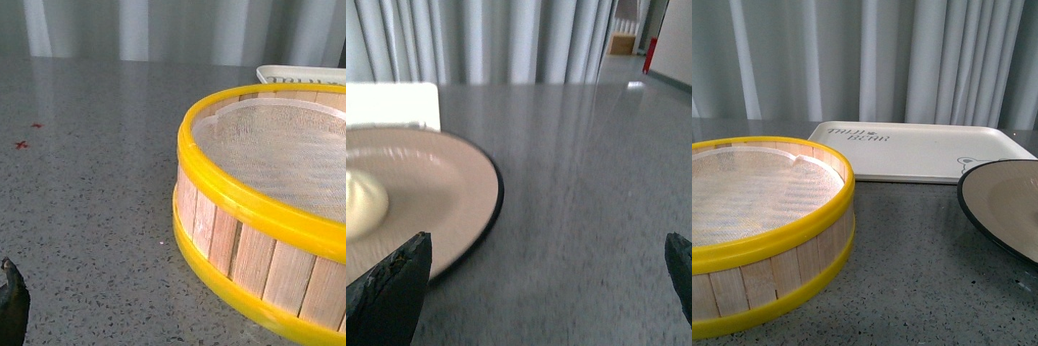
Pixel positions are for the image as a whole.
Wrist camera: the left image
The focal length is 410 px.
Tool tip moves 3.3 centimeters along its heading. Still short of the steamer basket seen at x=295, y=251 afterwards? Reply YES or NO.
YES
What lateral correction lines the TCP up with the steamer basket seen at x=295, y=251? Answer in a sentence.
Lining my fingers up with the steamer basket seen at x=295, y=251 takes a sideways move of 4.8 centimeters to the right.
